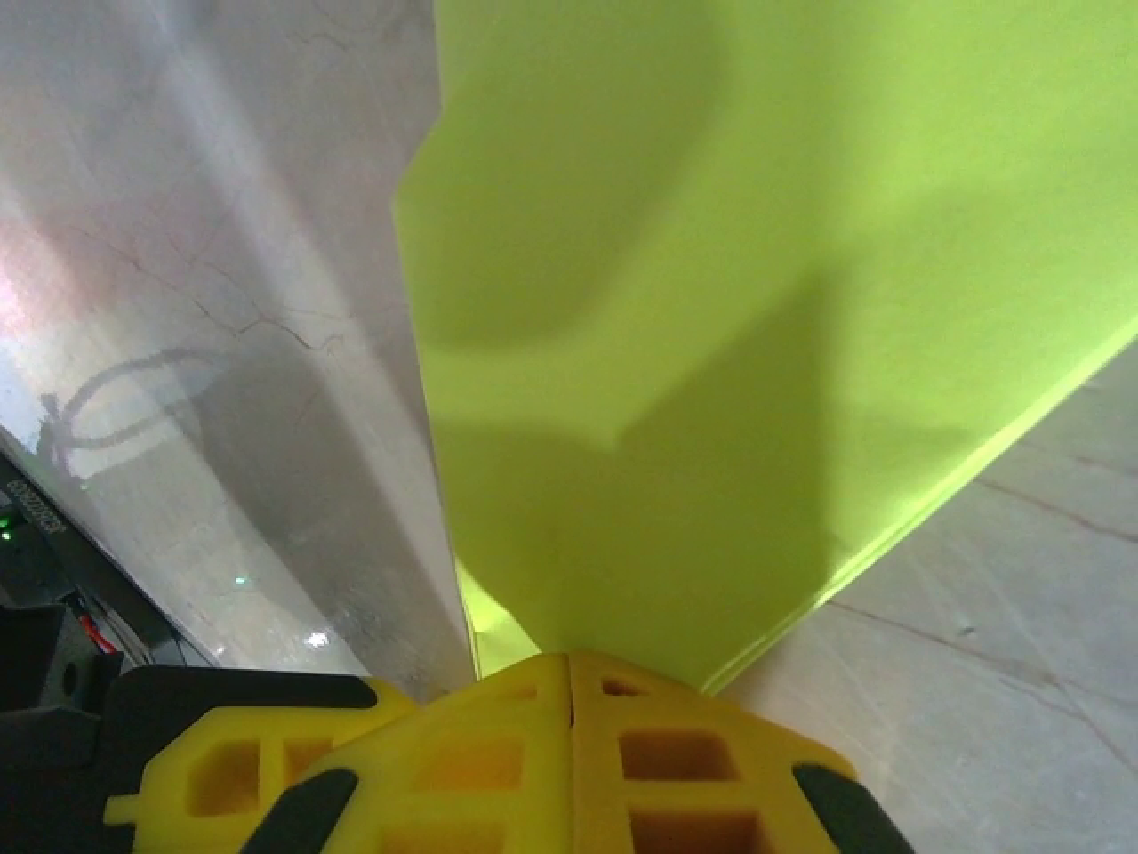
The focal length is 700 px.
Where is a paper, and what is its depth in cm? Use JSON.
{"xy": [756, 265], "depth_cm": 5.1}
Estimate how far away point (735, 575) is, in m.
0.07
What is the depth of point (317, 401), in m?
0.11
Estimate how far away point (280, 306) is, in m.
0.10
